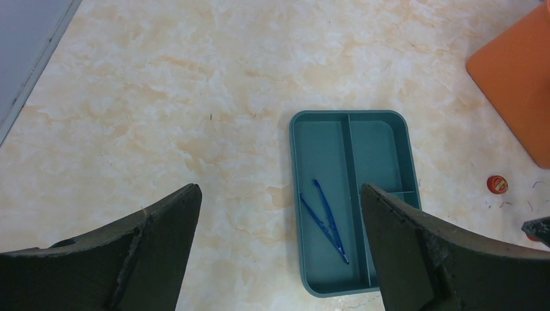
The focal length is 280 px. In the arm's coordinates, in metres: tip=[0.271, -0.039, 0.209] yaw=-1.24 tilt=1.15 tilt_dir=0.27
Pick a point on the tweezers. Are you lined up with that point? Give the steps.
Tweezers: at (334, 240)
Spot straight below the gripper: (256, 216)
Error right in the image ≈ 0.096 m
Error up in the image ≈ -0.028 m
Image right, in the arm's axes = (cos(yaw), sin(yaw)) = (cos(-1.24), sin(-1.24)) = (0.325, -0.946)
Image up, in the arm's axes = (-sin(yaw), cos(yaw)) = (0.946, 0.325)
Move = error right × image right + error up × image up = 0.096 × (0.325, -0.946) + (-0.028) × (0.946, 0.325) = (0.005, -0.100) m
Target = tip + move = (0.271, -0.039) + (0.005, -0.100) = (0.276, -0.139) m
Length of the move = √(0.005² + (-0.100)²) = 0.100 m
Lined up (within 0.02 m)? 0.100 ≥ 0.02, so no
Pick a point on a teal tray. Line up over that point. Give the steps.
Teal tray: at (350, 145)
Spot straight below the gripper: (256, 216)
Error right in the image ≈ 0.117 m
Error up in the image ≈ 0.089 m
Image right, in the arm's axes = (cos(yaw), sin(yaw)) = (cos(-1.24), sin(-1.24)) = (0.325, -0.946)
Image up, in the arm's axes = (-sin(yaw), cos(yaw)) = (0.946, 0.325)
Move = error right × image right + error up × image up = 0.117 × (0.325, -0.946) + 0.089 × (0.946, 0.325) = (0.122, -0.082) m
Target = tip + move = (0.271, -0.039) + (0.122, -0.082) = (0.393, -0.121) m
Length of the move = √(0.122² + (-0.082)²) = 0.147 m
Lined up before moving (within 0.02 m)? 0.147 ≥ 0.02, so no
